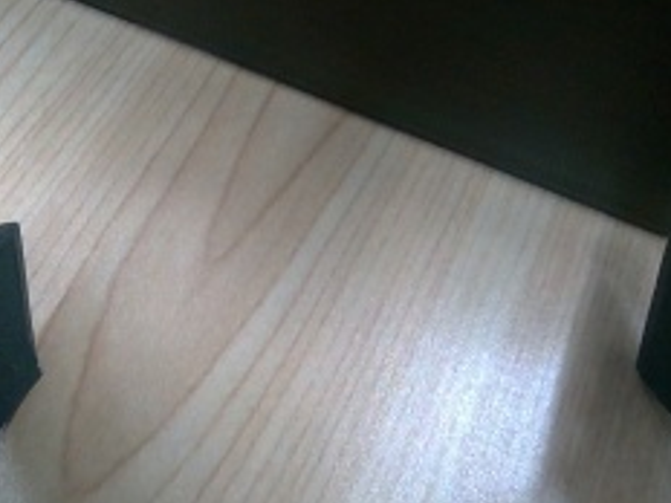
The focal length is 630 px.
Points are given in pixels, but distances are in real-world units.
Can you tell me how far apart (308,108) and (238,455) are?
6.0cm

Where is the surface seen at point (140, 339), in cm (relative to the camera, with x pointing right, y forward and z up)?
(-3.0, 9.4, -1.3)

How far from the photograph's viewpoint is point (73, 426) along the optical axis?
0.089m

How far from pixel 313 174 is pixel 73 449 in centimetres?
5.7

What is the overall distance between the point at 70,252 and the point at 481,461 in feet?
0.231

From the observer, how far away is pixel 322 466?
9.0 centimetres

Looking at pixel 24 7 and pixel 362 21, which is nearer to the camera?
pixel 362 21

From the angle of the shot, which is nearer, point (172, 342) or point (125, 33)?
point (172, 342)

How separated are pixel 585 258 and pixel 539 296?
0.011m

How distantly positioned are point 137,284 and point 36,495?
33mm

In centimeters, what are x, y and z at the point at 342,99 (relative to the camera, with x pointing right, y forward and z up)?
(0.1, 11.1, 2.7)

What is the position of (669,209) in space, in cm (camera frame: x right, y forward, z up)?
(5.1, 10.2, 0.7)

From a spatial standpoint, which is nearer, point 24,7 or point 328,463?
point 328,463

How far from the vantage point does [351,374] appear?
9.6 cm

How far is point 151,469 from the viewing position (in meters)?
0.088

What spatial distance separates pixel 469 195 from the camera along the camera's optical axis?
0.109m

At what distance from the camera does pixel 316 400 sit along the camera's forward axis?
94mm

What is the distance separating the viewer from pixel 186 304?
97mm

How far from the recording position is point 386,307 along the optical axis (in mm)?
100

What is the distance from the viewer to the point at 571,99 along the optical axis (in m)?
0.090
